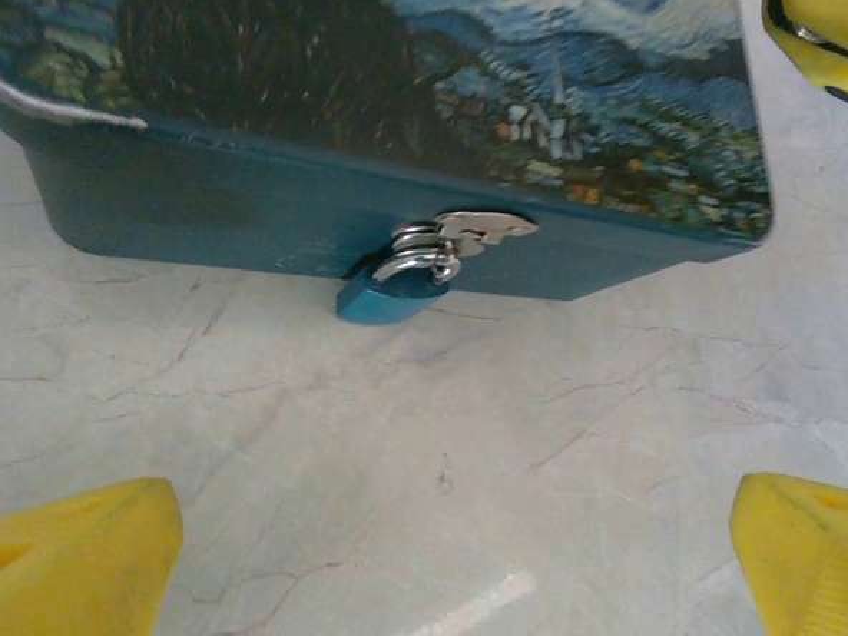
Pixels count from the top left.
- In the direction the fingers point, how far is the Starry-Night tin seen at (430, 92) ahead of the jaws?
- About 4 centimetres.
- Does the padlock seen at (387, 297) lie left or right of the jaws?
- Left.
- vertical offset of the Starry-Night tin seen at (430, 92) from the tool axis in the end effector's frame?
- Up 6 centimetres.
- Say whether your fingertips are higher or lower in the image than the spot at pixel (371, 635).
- Higher.
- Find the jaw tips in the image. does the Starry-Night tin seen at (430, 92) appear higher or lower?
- Higher.
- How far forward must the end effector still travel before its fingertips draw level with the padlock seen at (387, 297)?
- About 6 centimetres.
